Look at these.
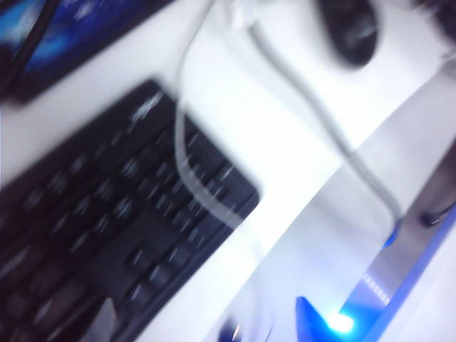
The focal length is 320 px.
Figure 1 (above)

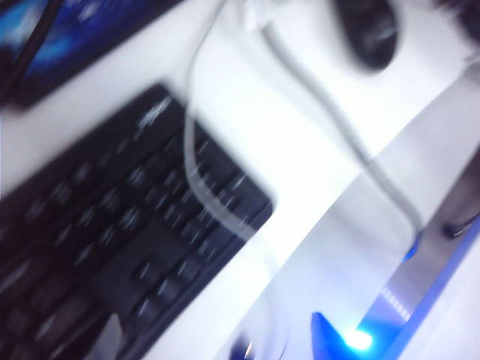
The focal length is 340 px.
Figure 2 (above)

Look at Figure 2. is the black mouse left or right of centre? Right
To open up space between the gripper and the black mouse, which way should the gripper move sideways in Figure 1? Left
